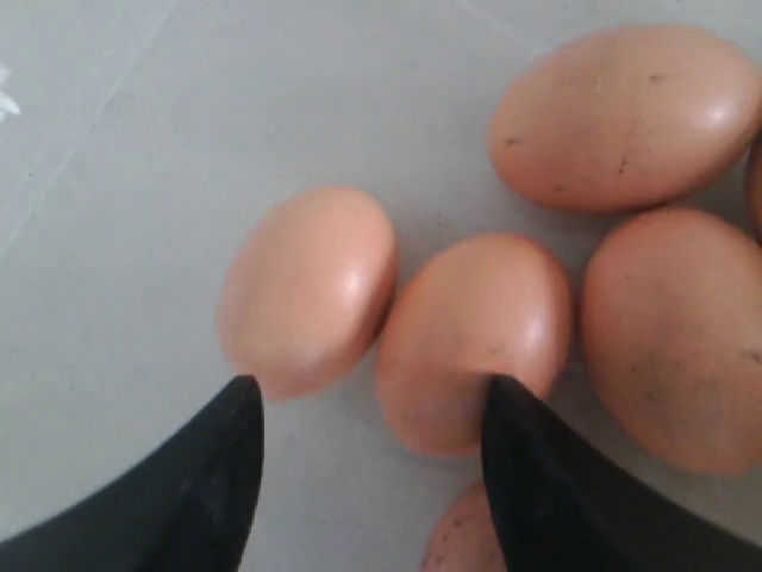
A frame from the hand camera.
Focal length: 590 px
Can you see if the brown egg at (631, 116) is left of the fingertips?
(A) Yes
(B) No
(B) No

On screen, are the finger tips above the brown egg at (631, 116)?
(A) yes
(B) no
(B) no

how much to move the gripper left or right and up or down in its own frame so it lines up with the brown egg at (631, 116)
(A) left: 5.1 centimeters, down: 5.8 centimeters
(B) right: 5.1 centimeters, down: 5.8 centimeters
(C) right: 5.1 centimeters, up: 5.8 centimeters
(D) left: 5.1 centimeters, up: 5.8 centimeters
(C) right: 5.1 centimeters, up: 5.8 centimeters

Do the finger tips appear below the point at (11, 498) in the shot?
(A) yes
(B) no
(B) no

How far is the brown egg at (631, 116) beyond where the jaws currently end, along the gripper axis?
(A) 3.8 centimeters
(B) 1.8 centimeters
(B) 1.8 centimeters

